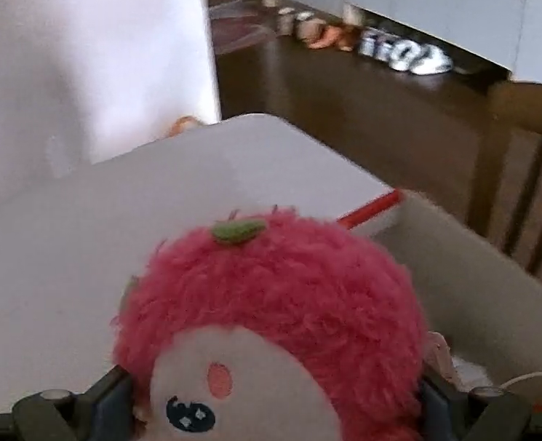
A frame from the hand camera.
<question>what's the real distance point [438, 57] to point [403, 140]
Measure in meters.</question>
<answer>Roughly 0.56 m.</answer>
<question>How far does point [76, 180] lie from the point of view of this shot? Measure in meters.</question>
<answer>About 0.59 m.</answer>
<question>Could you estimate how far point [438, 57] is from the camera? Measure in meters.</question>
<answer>Looks like 2.26 m.</answer>
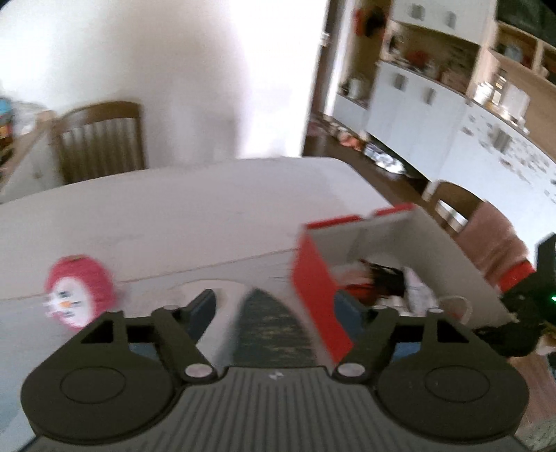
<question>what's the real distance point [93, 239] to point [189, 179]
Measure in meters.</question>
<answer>Roughly 0.23 m.</answer>
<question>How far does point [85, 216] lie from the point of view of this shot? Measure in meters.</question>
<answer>About 0.41 m.</answer>
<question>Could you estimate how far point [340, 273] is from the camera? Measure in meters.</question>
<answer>Looks like 0.39 m.</answer>
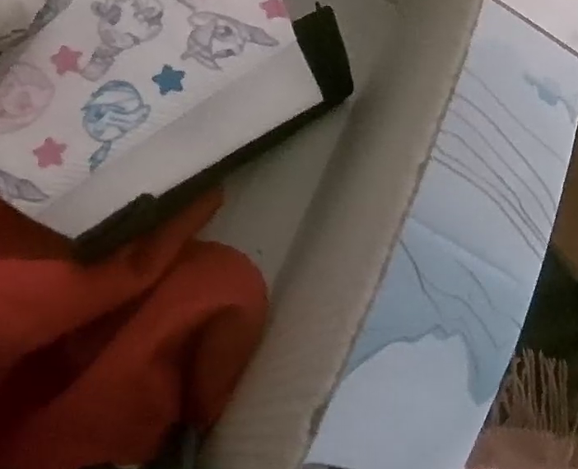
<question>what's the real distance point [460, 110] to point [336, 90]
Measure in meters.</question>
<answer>Roughly 0.07 m.</answer>
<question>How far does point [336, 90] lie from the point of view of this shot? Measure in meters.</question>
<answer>About 0.23 m.</answer>
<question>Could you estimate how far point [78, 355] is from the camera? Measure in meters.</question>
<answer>Looks like 0.15 m.</answer>
